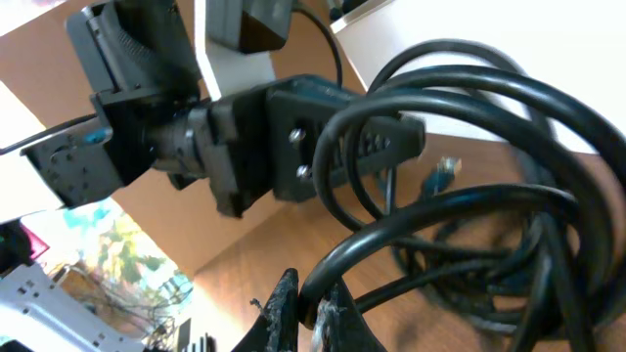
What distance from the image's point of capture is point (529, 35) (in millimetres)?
490

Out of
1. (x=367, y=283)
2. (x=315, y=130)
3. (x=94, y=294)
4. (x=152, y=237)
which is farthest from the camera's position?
(x=94, y=294)

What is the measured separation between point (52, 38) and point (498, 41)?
38.54 inches

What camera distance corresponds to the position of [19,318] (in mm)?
359

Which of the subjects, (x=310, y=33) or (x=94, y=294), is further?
(x=94, y=294)

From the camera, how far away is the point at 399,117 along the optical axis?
0.155 metres

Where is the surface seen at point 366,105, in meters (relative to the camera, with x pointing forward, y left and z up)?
(0.116, -0.020, 0.025)

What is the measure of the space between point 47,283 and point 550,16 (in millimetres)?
763

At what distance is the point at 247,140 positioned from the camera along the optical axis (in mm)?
162

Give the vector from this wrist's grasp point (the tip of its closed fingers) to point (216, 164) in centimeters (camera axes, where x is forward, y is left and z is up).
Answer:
(6.8, 4.8, 4.0)

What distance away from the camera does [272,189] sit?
188mm

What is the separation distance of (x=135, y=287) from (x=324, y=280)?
299.9 centimetres

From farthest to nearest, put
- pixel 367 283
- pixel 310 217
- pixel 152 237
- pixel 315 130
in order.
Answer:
pixel 152 237 → pixel 310 217 → pixel 367 283 → pixel 315 130

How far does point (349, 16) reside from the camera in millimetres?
936

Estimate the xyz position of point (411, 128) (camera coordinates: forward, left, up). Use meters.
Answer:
(0.149, -0.047, 0.022)

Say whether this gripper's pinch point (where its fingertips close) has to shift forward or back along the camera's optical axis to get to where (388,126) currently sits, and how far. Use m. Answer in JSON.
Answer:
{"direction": "forward", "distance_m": 0.057}

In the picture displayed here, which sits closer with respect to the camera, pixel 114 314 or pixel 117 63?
pixel 117 63

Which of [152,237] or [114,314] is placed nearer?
[152,237]

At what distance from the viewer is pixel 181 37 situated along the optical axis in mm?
216

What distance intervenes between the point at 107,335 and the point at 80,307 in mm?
51

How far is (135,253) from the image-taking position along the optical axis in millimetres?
2513

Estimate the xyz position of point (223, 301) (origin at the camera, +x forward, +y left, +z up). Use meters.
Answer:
(0.770, 0.212, -0.309)

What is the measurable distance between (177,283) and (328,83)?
288.5 centimetres

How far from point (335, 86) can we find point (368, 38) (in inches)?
30.77

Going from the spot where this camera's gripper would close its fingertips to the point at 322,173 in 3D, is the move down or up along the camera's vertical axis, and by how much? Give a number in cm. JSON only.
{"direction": "up", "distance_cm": 3.5}

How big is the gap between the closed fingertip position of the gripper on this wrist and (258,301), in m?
0.632

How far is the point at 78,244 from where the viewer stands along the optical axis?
2369 millimetres
